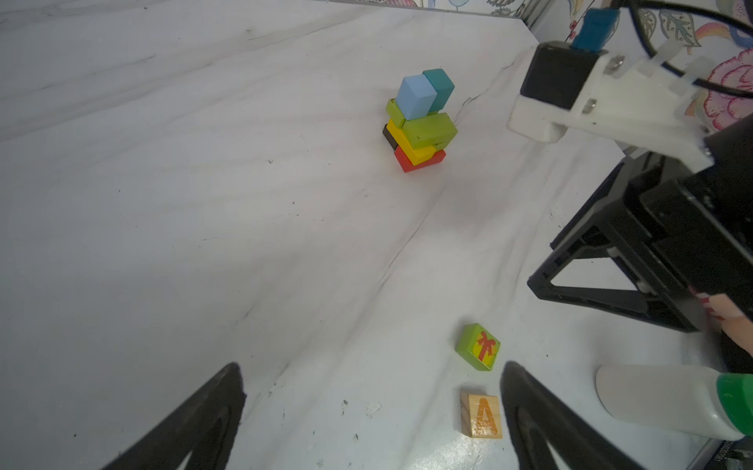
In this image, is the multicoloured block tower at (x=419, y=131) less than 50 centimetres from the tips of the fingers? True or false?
True
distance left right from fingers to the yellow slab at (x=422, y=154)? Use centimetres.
right: 6
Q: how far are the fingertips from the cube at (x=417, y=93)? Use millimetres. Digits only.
264
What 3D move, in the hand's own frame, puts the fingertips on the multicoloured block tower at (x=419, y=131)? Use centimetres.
right: 6, up: 5, forward: 25
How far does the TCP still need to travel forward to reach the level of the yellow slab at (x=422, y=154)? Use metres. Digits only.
0.25
